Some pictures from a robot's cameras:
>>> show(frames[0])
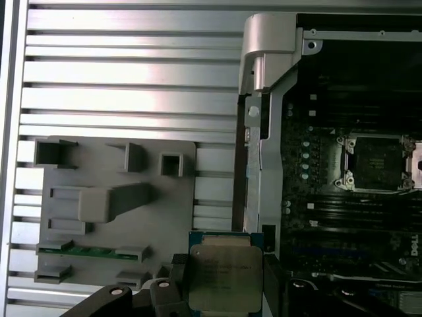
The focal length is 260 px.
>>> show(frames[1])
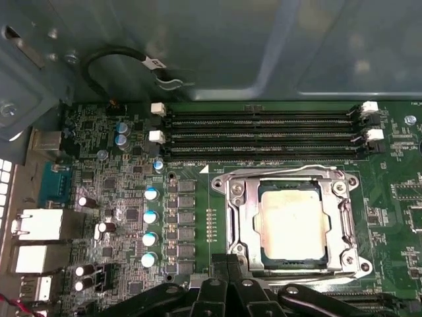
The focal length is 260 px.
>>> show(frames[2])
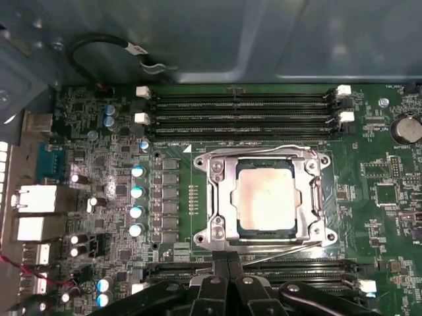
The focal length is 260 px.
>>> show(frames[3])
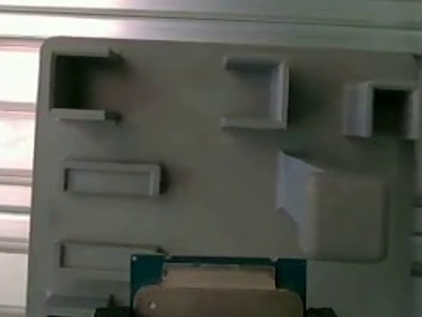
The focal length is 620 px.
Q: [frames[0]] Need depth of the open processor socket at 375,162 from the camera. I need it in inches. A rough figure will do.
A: roughly 13 inches
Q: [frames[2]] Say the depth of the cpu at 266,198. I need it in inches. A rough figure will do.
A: roughly 7 inches
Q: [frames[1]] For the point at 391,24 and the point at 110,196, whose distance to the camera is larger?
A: the point at 110,196
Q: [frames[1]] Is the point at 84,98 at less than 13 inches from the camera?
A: yep
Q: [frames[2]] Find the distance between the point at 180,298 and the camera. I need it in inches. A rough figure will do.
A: roughly 4 inches
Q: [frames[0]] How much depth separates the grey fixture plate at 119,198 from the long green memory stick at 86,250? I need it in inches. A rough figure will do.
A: roughly 4 inches
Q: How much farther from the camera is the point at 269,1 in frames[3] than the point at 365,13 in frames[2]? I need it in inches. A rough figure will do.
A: 9 inches
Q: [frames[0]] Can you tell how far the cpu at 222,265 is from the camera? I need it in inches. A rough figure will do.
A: roughly 6 inches
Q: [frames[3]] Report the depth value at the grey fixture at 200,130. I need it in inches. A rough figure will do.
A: roughly 14 inches
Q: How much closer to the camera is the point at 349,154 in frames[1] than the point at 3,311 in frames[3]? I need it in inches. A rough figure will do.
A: 7 inches
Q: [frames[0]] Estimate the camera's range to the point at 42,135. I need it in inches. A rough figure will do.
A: roughly 15 inches
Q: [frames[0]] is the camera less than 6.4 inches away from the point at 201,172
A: nope
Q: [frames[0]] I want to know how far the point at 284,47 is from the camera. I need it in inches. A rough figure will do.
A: roughly 8 inches
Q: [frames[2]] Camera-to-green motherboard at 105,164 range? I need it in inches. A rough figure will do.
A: roughly 8 inches
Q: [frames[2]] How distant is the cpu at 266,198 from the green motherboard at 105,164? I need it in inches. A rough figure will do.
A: roughly 5 inches
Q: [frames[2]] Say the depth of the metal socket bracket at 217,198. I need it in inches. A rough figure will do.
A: roughly 7 inches
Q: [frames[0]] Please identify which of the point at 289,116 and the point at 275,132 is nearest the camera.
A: the point at 275,132
